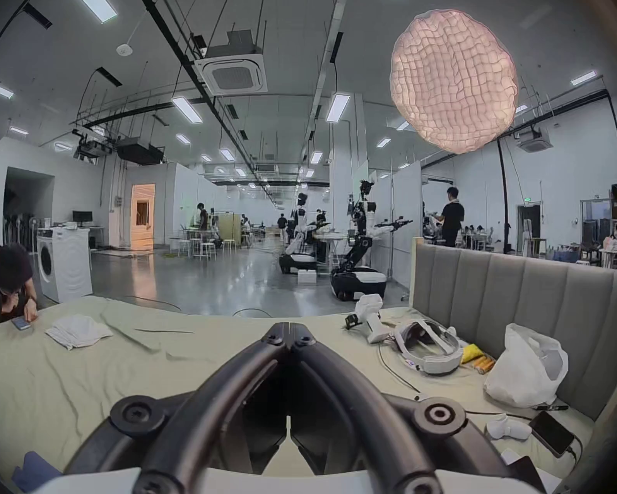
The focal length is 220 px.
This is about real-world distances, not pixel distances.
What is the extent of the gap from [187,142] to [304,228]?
222.48 inches

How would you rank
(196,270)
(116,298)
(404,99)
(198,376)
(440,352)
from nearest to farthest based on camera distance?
(198,376)
(440,352)
(404,99)
(116,298)
(196,270)

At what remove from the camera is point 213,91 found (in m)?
2.890

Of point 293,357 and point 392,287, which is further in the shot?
point 392,287

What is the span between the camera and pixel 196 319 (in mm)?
914

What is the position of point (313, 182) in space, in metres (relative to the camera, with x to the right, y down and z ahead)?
(0.196, -2.126, 7.098)

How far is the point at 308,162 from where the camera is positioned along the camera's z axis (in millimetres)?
7155

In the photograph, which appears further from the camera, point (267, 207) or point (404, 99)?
point (267, 207)

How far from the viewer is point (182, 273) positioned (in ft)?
12.134

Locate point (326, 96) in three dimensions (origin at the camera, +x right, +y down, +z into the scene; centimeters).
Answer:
(59.9, -438.5, 541.6)

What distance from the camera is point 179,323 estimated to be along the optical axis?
2.750 feet

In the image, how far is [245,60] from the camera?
2.221 meters

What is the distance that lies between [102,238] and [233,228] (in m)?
4.545

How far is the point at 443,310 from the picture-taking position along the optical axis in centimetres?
84.2

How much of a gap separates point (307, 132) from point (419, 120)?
248.28 inches

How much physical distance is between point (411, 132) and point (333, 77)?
374.9 centimetres

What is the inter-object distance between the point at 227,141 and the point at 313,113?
129.32 inches

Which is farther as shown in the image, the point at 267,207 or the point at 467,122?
the point at 267,207

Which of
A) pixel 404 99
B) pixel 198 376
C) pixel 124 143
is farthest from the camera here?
pixel 124 143

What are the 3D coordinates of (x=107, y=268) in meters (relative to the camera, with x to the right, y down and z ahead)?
(-4.103, 0.549, 3.227)

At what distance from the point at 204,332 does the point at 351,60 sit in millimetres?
5850

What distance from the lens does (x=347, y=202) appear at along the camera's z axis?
5.948 meters

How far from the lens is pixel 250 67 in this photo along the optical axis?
7.863 ft
